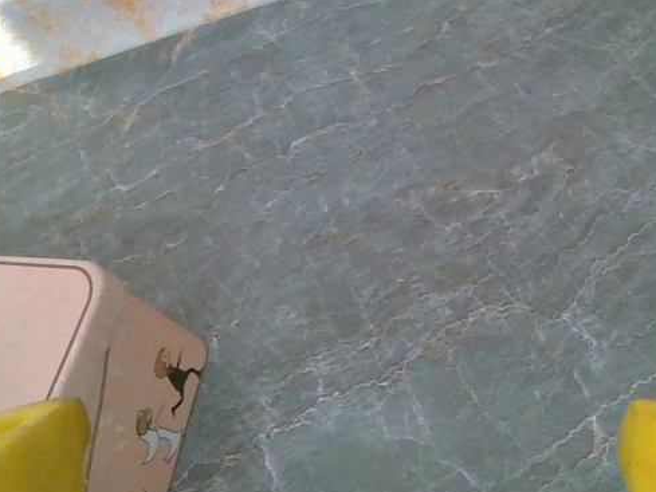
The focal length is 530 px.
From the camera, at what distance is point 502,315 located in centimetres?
23.4

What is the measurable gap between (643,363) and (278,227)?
7.40 inches

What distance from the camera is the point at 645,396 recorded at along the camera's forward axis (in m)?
0.202

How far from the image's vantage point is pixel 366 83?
328 millimetres

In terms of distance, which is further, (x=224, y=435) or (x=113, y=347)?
(x=224, y=435)

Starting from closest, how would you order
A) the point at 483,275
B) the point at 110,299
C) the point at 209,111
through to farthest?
1. the point at 110,299
2. the point at 483,275
3. the point at 209,111

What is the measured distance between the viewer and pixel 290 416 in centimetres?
24.1

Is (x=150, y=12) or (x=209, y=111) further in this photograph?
(x=150, y=12)

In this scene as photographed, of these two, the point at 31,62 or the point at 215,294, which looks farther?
the point at 31,62

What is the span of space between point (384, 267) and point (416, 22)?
0.598 ft

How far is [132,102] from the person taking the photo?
0.390m

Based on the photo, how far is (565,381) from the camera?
21.3 centimetres

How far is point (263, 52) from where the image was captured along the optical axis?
14.69 inches

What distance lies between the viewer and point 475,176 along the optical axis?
272 mm

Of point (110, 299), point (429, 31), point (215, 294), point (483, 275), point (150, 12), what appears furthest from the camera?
point (150, 12)

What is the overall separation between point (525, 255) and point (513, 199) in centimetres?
3.2

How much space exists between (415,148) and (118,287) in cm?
17.2

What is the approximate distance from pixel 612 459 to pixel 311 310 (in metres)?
0.143

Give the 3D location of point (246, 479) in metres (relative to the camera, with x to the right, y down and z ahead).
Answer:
(-0.036, 0.102, 0.234)

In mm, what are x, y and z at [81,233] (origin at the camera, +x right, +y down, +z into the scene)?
(-156, -8, 338)

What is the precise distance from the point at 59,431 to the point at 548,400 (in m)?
0.185

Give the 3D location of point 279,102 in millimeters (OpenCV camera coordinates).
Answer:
(-31, -94, 343)

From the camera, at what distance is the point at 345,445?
228 millimetres
